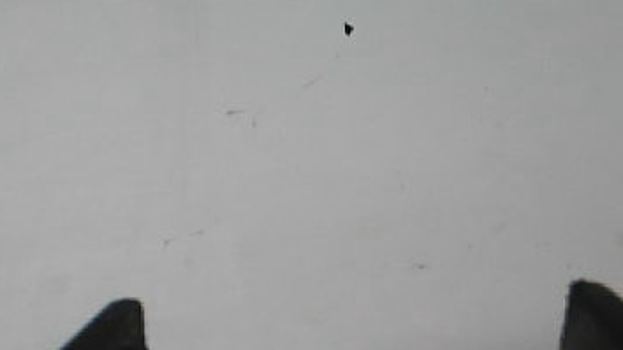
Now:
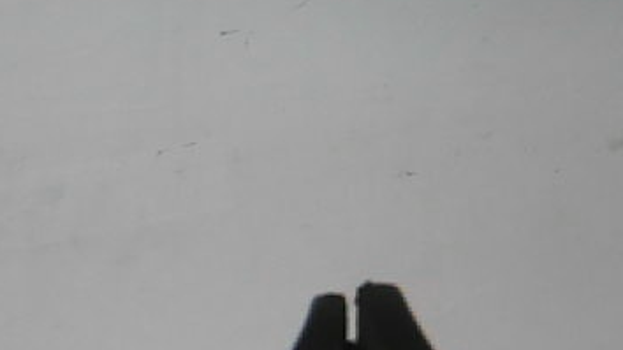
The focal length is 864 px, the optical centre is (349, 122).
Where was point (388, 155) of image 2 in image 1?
[399, 248]
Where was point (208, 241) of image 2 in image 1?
[219, 339]
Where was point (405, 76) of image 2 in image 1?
[416, 163]
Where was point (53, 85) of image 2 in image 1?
[52, 167]
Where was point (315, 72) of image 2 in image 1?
[325, 158]
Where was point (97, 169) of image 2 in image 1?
[102, 261]
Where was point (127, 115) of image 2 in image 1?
[131, 201]
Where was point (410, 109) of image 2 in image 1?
[422, 199]
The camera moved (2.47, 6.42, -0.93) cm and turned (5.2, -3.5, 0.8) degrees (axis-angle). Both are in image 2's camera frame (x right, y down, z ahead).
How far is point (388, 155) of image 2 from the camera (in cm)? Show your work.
In image 1: (399, 248)
Lens distortion: small
With the camera's turn undone = (399, 248) rotated by (-5.2, 3.5, -0.8) degrees = (456, 329)
Parallax in y = 329 - 155 = 174 px
Pixels from centre = 329 - 122 = 207 px
Depth = (focal length * move down - pixels from centre * move ahead) / parallax = (864 * 6.42 - 207 * (-0.93)) / 174 = (5546.88 - (-192.51)) / 174 = 5739.39 / 174 = 33.0 cm
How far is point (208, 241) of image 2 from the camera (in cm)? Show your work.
In image 1: (219, 339)
Lens distortion: small
With the camera's turn undone = (219, 339) rotated by (-5.2, 3.5, -0.8) degrees = (273, 424)
Parallax in y = 424 - 241 = 183 px
Pixels from centre = 424 - 122 = 302 px
Depth = (focal length * move down - pixels from centre * move ahead) / parallax = (864 * 6.42 - 302 * (-0.93)) / 183 = (5546.88 - (-280.86)) / 183 = 5827.74 / 183 = 31.8 cm
